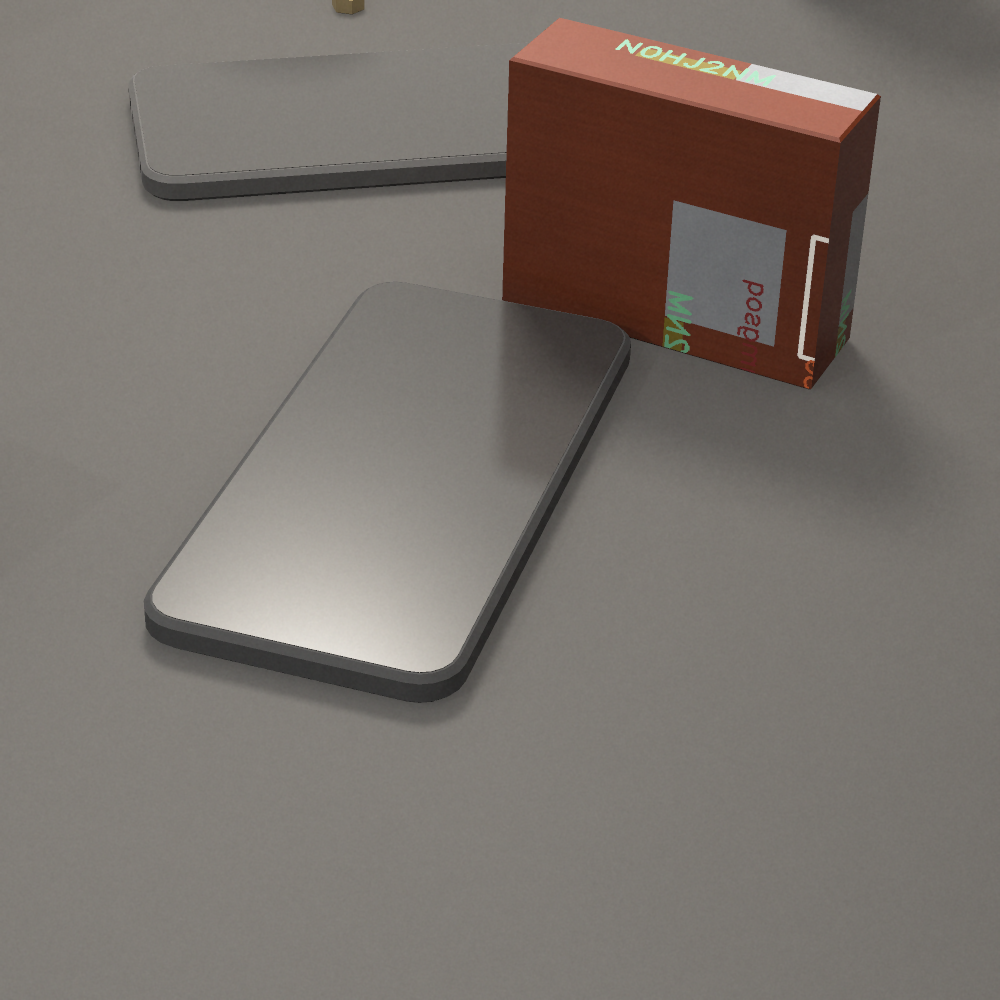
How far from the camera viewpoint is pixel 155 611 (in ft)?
1.757

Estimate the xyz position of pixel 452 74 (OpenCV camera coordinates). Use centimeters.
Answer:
(-1.5, -13.1, 75.1)

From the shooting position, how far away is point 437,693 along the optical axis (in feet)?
1.715

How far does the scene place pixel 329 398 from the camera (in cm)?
60.5

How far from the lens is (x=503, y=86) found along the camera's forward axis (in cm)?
74.6

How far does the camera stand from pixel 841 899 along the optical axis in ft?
1.577

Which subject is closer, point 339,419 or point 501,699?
point 501,699

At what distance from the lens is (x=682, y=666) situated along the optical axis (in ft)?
1.762

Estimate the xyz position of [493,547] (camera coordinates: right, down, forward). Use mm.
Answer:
(-1, 11, 557)

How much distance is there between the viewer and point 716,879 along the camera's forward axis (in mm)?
484

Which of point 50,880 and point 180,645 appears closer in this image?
point 50,880

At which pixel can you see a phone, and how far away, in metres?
[322,122], 0.723 metres

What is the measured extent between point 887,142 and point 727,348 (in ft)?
0.461

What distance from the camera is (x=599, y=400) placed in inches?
23.97

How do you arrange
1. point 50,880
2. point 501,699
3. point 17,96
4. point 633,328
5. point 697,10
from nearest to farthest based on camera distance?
1. point 50,880
2. point 501,699
3. point 633,328
4. point 17,96
5. point 697,10

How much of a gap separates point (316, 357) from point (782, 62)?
236 millimetres

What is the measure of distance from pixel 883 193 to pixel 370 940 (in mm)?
331

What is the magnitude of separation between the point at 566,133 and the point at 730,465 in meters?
0.096
